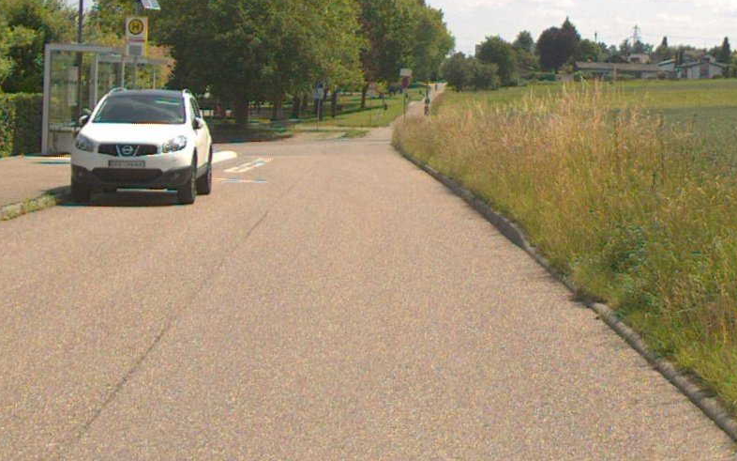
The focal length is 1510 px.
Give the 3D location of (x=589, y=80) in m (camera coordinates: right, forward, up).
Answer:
(2.28, 15.55, 1.47)

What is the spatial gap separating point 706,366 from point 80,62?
33.4 meters

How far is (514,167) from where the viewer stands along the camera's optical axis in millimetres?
18710

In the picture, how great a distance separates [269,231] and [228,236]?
793mm

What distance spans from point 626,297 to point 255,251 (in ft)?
18.0

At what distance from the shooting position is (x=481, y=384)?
8173mm

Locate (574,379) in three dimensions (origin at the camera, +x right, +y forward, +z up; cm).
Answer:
(111, 826, -77)

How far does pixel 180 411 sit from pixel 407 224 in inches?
445

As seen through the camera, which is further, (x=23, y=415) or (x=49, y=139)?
(x=49, y=139)

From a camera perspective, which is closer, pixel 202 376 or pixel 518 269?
pixel 202 376

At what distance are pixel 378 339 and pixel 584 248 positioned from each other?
3.65 m

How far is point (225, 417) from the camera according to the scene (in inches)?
290

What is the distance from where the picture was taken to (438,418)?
7377 mm

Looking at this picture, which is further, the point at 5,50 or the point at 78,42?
the point at 78,42

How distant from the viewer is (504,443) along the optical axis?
685 centimetres

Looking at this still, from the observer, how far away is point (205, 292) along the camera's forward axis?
11934mm

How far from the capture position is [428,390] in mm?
8060

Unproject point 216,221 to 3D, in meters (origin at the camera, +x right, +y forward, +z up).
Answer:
(-1.89, 18.83, 0.12)

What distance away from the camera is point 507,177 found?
19.0 m

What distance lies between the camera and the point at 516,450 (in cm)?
671

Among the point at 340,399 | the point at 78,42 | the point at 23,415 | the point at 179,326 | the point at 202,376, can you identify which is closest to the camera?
the point at 23,415

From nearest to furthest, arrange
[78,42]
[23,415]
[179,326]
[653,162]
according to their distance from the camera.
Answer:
[23,415] < [179,326] < [653,162] < [78,42]

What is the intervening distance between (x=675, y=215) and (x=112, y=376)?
519 centimetres
